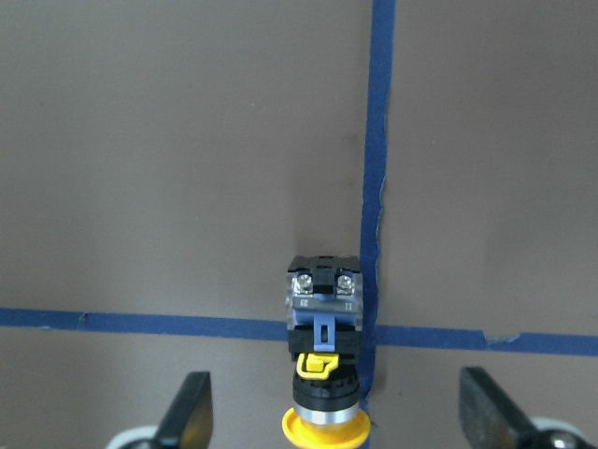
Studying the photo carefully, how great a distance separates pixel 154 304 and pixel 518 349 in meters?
0.174

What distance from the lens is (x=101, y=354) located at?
0.217 m

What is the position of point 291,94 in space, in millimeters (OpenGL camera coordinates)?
(-4, 59, -195)

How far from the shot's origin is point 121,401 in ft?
0.720

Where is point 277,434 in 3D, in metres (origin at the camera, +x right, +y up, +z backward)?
(-0.011, -0.104, -0.216)

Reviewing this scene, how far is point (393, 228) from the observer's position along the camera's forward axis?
7.83 inches

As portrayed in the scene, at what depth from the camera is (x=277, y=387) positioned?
0.698ft

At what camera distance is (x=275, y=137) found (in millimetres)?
198

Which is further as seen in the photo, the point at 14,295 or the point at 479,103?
the point at 14,295

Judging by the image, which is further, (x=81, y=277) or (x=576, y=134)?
(x=81, y=277)

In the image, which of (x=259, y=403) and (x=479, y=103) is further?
(x=259, y=403)

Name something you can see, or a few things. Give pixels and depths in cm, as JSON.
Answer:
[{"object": "button", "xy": [323, 359], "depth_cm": 17.2}]

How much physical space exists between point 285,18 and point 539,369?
198mm

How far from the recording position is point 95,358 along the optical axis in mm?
218

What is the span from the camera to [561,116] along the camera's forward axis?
0.616ft

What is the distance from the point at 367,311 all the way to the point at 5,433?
20.1cm

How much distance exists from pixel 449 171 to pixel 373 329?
3.19 inches

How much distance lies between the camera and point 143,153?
204mm
